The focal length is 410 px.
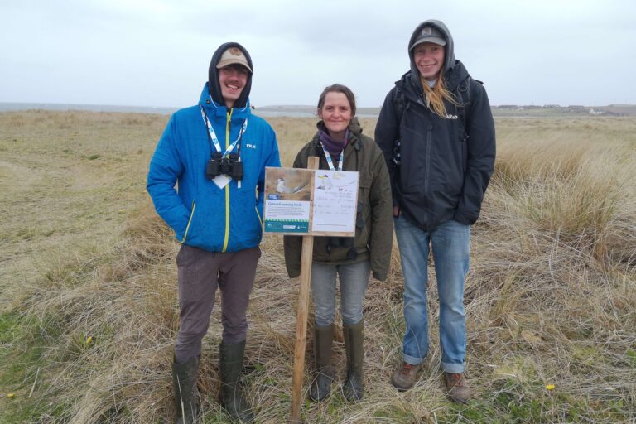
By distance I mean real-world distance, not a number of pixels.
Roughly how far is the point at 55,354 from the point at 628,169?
7.26 metres

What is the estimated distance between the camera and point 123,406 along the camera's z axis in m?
2.73

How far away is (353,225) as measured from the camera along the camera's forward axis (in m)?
2.42

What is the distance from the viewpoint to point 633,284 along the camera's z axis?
3615mm

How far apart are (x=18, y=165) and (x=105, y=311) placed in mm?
11350

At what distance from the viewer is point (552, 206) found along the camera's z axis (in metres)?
4.68

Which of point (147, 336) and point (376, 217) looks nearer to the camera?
point (376, 217)

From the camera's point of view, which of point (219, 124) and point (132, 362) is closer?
point (219, 124)

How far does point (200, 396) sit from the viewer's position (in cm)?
282

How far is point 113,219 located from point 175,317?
4488 mm

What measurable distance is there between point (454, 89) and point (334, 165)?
2.92 ft

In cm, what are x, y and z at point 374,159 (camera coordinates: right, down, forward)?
(36, -33, 258)

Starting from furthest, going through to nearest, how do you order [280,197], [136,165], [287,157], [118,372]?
[136,165], [287,157], [118,372], [280,197]

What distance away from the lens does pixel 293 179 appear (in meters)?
2.32

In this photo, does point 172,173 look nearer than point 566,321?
Yes

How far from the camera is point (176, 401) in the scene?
264 centimetres

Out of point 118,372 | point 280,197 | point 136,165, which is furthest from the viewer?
point 136,165

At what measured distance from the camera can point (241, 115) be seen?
247 cm

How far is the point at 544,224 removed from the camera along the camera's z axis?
4609mm

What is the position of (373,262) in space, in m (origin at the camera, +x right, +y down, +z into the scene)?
(0.36, 0.33, 2.64)

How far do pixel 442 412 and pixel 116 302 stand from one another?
3052mm

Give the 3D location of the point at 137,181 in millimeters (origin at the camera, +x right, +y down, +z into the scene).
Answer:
(-4443, -746, 10008)

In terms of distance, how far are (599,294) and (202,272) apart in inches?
135
